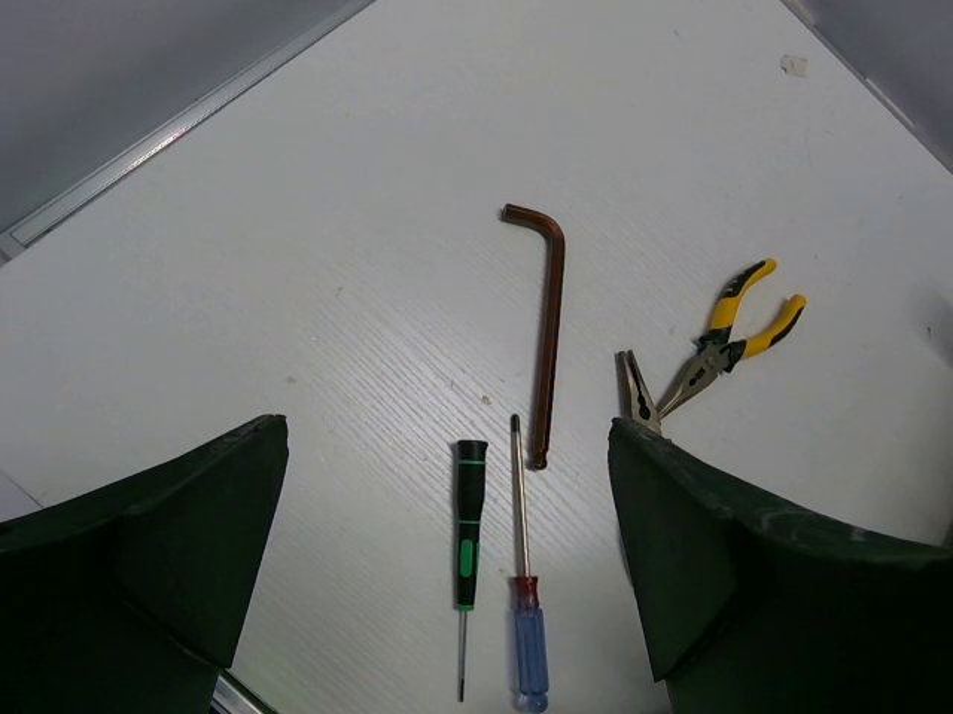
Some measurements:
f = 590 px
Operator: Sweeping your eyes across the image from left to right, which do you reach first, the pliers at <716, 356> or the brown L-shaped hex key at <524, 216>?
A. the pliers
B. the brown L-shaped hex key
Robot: B
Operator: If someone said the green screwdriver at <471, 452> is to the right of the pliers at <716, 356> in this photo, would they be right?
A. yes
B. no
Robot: B
